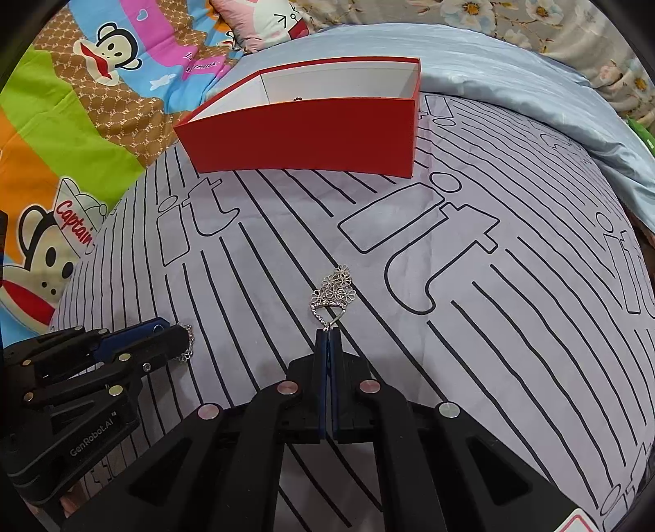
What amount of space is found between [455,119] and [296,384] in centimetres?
30.3

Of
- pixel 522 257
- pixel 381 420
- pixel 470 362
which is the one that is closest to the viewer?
pixel 381 420

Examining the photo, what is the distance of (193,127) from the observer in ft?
0.60

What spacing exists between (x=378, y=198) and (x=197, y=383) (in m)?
0.17

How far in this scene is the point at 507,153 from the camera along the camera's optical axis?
0.597 feet

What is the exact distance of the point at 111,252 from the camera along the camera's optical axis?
8.15 inches

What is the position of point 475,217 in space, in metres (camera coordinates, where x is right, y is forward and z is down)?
(0.100, 0.150, -0.040)

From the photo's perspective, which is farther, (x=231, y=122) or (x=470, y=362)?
(x=231, y=122)

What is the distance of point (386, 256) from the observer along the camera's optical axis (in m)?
0.15

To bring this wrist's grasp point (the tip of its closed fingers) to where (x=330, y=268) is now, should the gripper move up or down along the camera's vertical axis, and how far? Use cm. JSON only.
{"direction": "up", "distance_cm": 4.1}

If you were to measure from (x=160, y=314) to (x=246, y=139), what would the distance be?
0.16 metres

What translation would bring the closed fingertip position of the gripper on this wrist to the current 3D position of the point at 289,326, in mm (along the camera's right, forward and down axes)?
(-22, 7, -9)

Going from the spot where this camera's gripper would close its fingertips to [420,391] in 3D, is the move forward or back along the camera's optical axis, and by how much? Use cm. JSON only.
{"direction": "back", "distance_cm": 2.3}

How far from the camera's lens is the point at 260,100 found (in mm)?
299

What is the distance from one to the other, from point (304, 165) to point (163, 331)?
16.4 cm

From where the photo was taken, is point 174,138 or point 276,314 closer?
point 276,314

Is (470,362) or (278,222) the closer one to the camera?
(470,362)

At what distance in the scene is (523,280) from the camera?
121mm

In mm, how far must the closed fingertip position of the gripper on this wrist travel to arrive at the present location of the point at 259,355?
39

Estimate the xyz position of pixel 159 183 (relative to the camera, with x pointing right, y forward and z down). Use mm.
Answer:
(-214, 254, -116)

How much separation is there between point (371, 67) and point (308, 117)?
7.10 inches

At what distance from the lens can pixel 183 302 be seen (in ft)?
0.51

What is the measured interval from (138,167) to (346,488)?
1.696ft

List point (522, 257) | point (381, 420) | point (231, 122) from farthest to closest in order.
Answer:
1. point (231, 122)
2. point (522, 257)
3. point (381, 420)

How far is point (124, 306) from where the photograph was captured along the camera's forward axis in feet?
0.55

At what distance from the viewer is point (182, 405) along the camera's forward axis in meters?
0.12

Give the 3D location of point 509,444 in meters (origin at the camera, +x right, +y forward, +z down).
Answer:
(0.089, 0.080, 0.083)
